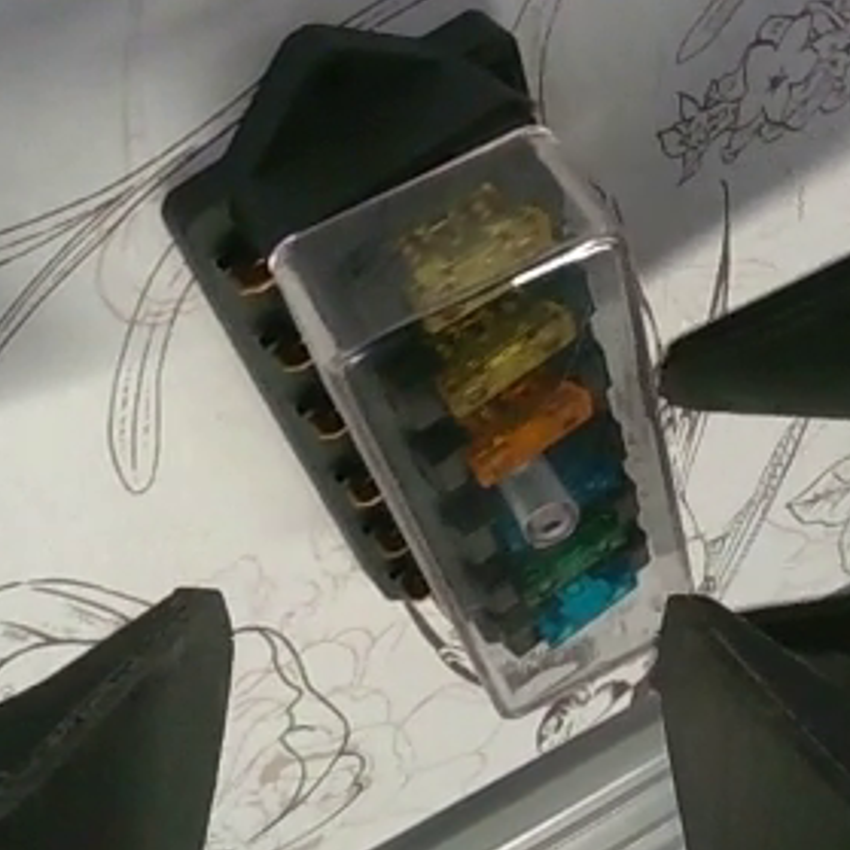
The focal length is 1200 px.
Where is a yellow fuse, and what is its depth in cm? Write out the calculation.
Position in the image: (492, 345)
Endpoints: (436, 386), (555, 301)
Span in the image = sqrt((555 - 436)**2 + (386 - 301)**2) = 146 px
Actual span ~ 1.8 cm
Distance from the camera = focal length * actual span / span in the image = 1200 * 1.8 / 146 = 14.8 cm
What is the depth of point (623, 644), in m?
0.200
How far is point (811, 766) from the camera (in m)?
0.088
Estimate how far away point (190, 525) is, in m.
0.191
